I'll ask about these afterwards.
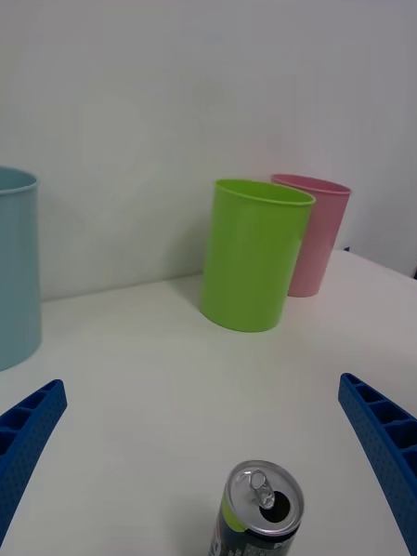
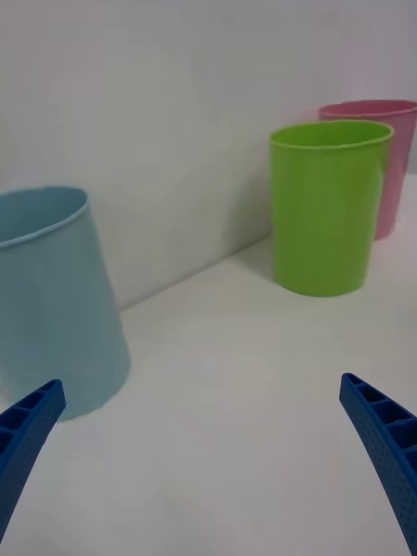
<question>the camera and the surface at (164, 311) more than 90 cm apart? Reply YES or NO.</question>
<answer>NO</answer>
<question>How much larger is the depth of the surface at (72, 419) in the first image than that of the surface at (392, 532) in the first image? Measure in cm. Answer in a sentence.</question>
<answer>The surface at (72, 419) in the first image sits deeper in the scene than the surface at (392, 532) in the first image, by 7.1 cm.</answer>
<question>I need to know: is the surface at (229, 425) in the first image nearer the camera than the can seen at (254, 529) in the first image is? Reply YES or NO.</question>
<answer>NO</answer>
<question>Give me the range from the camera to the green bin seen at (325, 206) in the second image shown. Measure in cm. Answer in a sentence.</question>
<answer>The camera sees the green bin seen at (325, 206) in the second image shown at a depth of 48.4 cm.</answer>
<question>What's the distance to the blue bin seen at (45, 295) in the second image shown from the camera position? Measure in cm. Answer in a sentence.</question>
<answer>The blue bin seen at (45, 295) in the second image shown has a depth from the camera of 33.2 cm.</answer>
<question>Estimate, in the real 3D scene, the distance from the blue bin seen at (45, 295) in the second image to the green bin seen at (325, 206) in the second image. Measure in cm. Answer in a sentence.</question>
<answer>A string stretched from the blue bin seen at (45, 295) in the second image to the green bin seen at (325, 206) in the second image would measure 35.8 cm.</answer>
